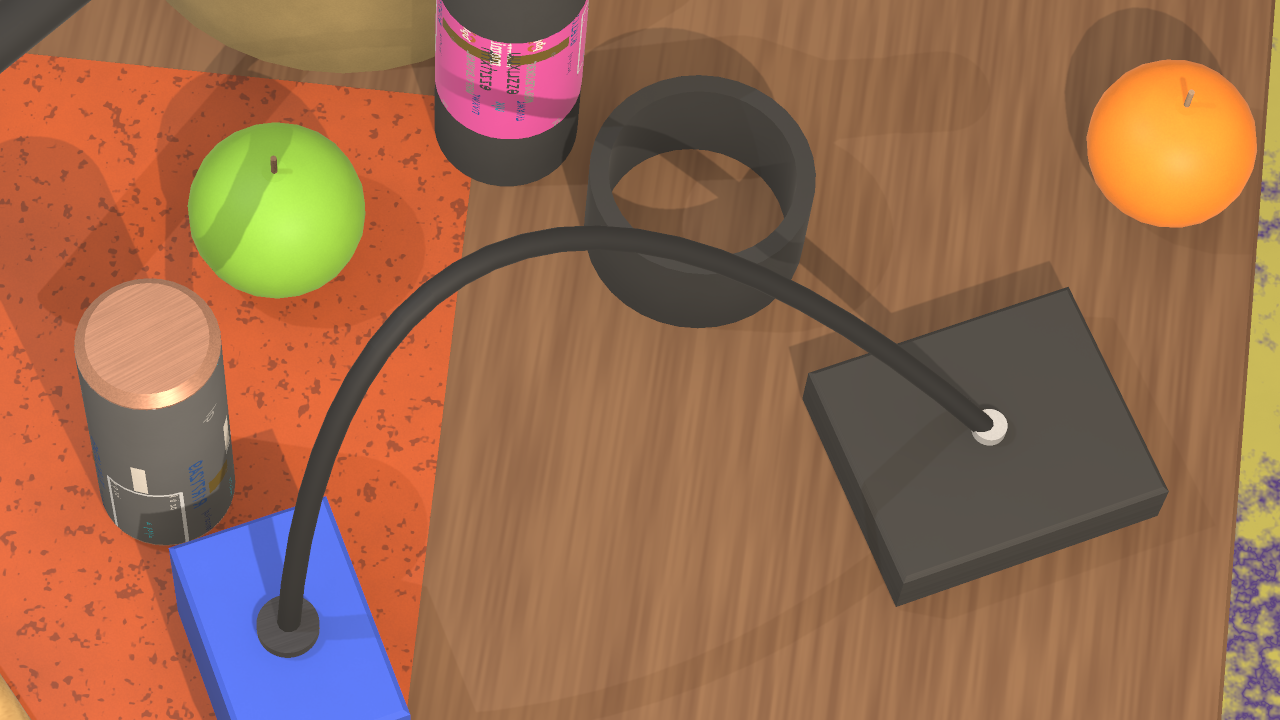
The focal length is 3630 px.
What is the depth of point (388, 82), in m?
1.52
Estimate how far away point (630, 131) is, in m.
1.48
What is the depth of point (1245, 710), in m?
2.35
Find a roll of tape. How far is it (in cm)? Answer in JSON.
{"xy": [712, 128], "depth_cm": 149.9}
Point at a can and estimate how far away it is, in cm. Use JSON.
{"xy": [157, 410], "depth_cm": 130.8}
